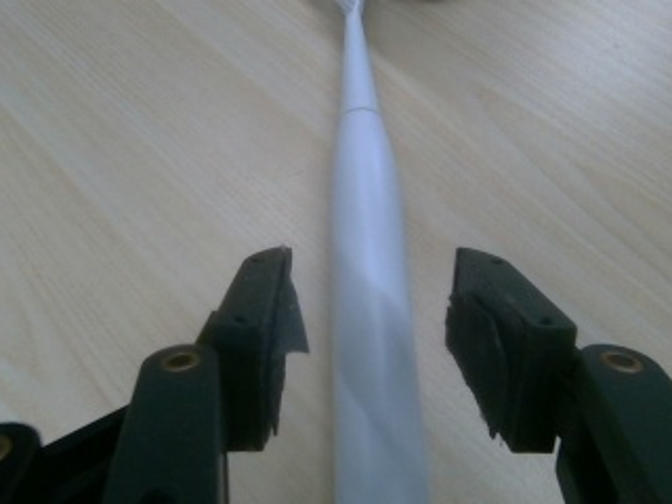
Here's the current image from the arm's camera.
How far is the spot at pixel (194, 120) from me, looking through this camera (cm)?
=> about 18.4 centimeters
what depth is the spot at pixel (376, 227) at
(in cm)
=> about 14.8 centimeters
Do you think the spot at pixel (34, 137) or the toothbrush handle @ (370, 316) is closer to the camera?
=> the toothbrush handle @ (370, 316)
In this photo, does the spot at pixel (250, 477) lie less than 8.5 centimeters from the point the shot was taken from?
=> nope
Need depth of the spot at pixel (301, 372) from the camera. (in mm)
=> about 149 millimeters
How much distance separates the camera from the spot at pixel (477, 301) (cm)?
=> about 8.8 centimeters
